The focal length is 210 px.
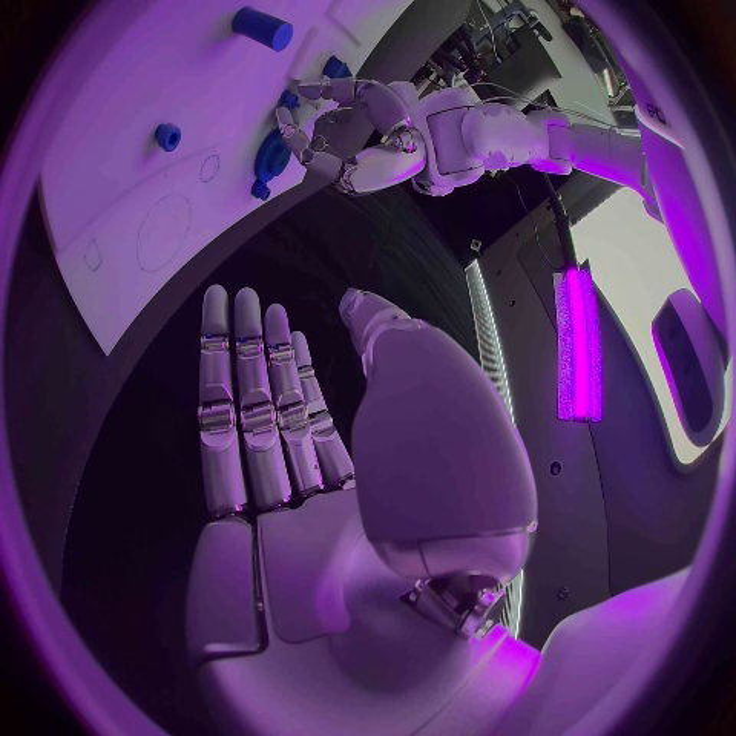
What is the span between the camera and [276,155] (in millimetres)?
186

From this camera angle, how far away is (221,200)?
6.72 inches

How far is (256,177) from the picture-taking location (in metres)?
0.193

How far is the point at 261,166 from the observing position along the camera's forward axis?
0.182 m

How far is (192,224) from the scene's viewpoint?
0.495ft

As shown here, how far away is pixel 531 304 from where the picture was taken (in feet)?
5.924

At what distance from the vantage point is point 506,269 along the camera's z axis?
89.20 inches
